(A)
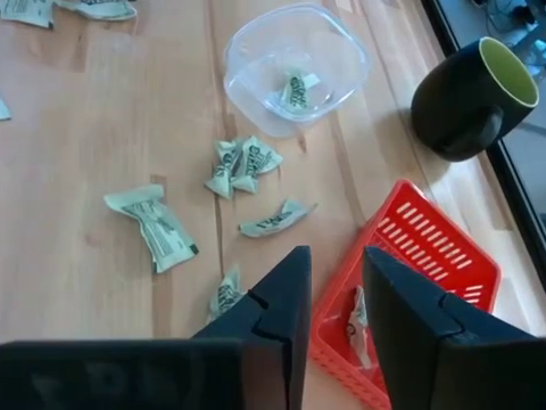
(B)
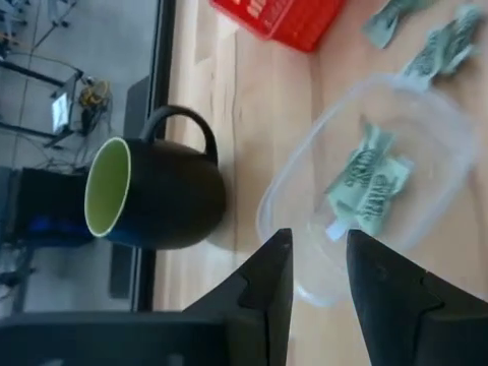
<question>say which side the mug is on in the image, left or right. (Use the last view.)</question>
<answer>left</answer>
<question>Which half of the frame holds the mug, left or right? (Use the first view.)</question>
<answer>right</answer>
